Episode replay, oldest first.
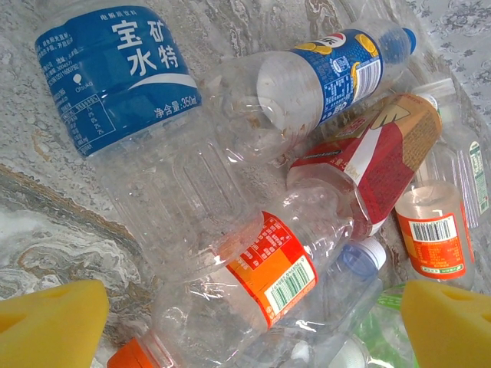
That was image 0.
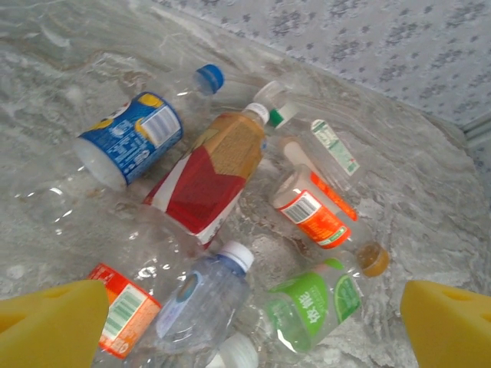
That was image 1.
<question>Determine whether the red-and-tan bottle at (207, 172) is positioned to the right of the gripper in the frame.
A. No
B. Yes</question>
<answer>A</answer>
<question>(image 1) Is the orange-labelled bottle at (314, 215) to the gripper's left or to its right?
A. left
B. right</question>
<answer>B</answer>
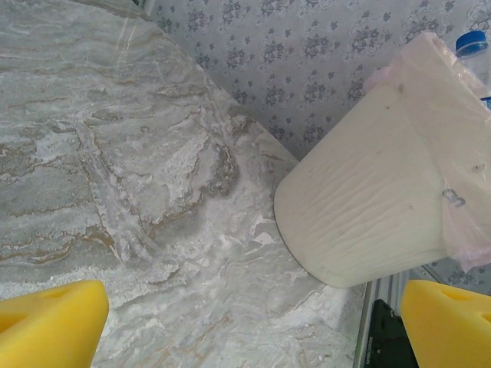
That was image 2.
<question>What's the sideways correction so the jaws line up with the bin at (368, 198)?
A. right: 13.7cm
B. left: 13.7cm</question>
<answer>A</answer>
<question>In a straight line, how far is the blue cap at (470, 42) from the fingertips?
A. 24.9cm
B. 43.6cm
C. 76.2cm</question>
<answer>B</answer>
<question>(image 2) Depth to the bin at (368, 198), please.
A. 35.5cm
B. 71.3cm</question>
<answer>A</answer>
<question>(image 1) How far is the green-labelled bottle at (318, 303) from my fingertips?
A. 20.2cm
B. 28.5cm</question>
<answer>A</answer>
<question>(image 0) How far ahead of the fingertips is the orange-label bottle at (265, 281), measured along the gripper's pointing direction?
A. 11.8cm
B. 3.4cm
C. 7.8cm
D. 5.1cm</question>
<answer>D</answer>
